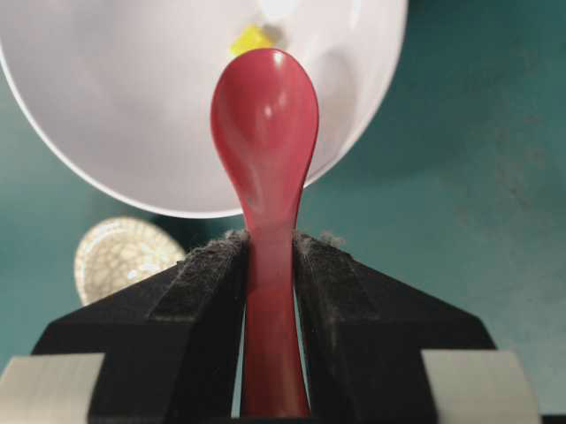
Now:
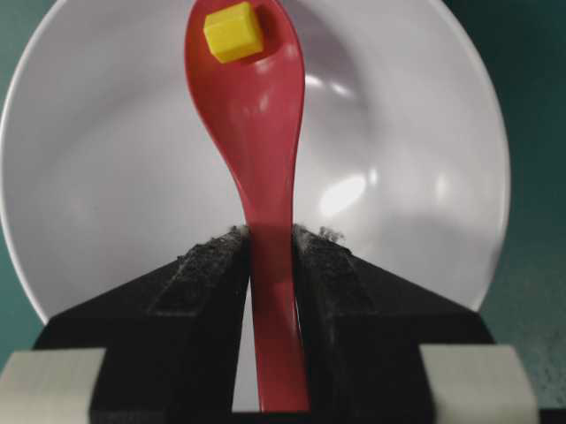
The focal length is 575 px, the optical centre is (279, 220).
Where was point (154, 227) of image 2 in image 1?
[137, 42]
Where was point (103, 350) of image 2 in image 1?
on the gripper
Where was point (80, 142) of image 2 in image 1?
out of view
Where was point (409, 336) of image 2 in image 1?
on the gripper
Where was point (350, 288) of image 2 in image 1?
on the gripper
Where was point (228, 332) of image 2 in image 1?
on the gripper
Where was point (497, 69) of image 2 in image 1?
out of view
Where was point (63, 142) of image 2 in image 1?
out of view
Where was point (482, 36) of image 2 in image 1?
out of view
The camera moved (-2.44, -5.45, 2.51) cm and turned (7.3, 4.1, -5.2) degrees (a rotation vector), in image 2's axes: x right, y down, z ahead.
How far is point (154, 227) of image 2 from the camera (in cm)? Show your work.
Same point in image 1: (137, 42)
Lens distortion: small
Without the rotation = (137, 42) rotated by (-7.3, -4.1, 5.2) degrees = (111, 103)
Parallax in y = 103 - 227 = -124 px
Pixels from centre = 103 - 220 = -117 px
Depth = (focal length * move down - pixels from centre * move ahead) / parallax = (575 * (-5.45) - (-117) * 2.51) / (-124) = (-3133.75 - (-293.67)) / (-124) = -2840.08 / (-124) = 22.9 cm
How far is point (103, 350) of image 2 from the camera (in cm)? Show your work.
Same point in image 1: it moves with the camera, so can't triangulate
Depth by eye: about 7.7 cm
